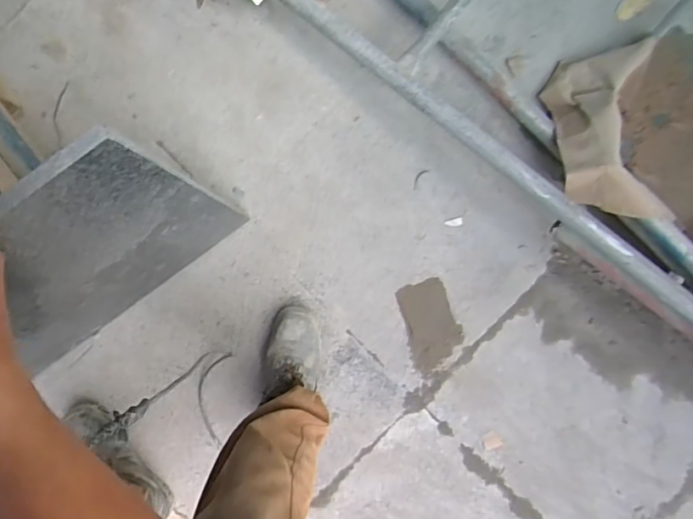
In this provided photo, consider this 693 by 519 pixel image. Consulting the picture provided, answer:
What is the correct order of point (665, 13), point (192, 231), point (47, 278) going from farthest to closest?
point (665, 13), point (192, 231), point (47, 278)

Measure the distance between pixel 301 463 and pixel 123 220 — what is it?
0.446 metres

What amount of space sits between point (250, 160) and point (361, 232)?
11.22 inches

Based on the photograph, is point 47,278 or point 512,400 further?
point 512,400

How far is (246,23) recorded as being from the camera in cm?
106.2

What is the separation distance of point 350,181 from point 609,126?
52.1 centimetres

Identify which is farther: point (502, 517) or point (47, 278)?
point (502, 517)

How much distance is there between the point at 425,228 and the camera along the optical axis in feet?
3.682

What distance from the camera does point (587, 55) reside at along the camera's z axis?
3.528 feet

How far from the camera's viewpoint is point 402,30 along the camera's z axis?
3.566ft

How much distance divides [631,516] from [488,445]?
0.357 meters

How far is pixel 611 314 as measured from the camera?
3.798 ft

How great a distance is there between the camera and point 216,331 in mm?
1118

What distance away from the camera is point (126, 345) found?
1.103 m

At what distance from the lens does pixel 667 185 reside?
3.716ft

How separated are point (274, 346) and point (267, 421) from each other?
0.260m

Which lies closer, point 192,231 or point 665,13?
point 192,231

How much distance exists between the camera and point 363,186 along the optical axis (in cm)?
109.9

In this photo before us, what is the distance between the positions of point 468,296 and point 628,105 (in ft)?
1.709

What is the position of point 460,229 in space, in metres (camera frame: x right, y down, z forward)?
(0.254, -0.067, 1.124)

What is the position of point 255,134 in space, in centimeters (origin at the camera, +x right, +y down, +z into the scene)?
(-19.7, -27.0, 108.9)

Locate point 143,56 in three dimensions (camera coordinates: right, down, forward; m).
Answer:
(-0.426, -0.426, 1.059)

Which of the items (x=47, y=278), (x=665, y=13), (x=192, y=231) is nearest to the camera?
(x=47, y=278)
